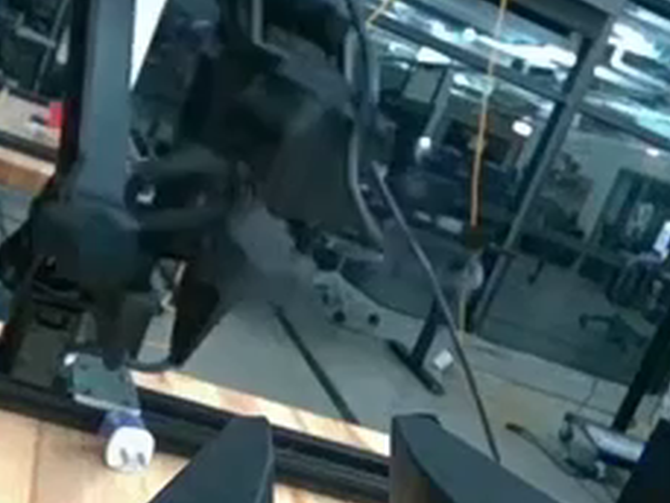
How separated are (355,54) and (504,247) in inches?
174.33

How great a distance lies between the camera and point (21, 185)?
59.27 inches

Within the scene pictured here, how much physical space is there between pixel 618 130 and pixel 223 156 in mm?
4637

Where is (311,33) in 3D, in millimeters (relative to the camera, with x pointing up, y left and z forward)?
(121, 14, 542)

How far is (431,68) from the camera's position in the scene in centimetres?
468.2

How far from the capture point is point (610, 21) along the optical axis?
15.737 ft

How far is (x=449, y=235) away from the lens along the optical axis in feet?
15.864

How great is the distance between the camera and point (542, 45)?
4773mm

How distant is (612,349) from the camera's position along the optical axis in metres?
4.998

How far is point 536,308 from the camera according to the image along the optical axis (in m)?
4.948

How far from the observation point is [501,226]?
4.880 meters

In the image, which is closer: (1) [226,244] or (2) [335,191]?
(2) [335,191]

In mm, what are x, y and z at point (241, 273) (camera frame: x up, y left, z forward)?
(-13, 56, 557)

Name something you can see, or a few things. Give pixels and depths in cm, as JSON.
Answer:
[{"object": "block", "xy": [121, 445], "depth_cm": 63.5}]

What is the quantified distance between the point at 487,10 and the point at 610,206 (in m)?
1.161

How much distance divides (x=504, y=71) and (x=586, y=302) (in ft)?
4.071

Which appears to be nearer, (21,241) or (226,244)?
(226,244)

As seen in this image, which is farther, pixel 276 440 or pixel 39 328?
pixel 276 440
